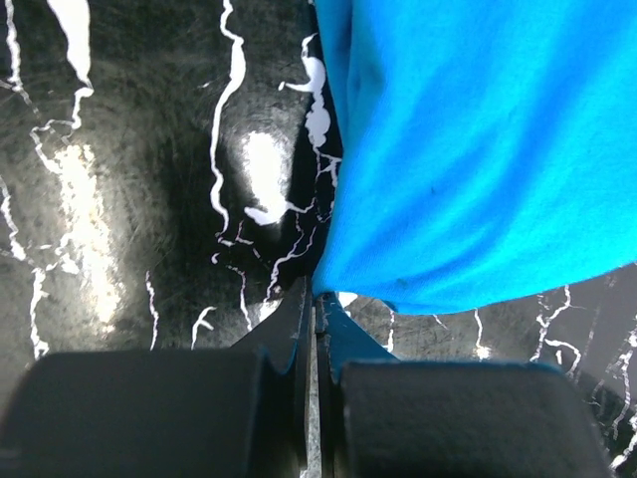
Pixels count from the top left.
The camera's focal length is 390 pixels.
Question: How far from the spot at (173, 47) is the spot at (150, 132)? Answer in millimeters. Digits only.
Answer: 26

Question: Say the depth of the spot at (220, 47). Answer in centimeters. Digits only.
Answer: 11.6

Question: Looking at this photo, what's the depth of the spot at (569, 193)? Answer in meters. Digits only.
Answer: 0.138

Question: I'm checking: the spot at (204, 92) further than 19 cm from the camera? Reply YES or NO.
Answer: NO

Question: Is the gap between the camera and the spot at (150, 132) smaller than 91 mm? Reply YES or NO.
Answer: NO

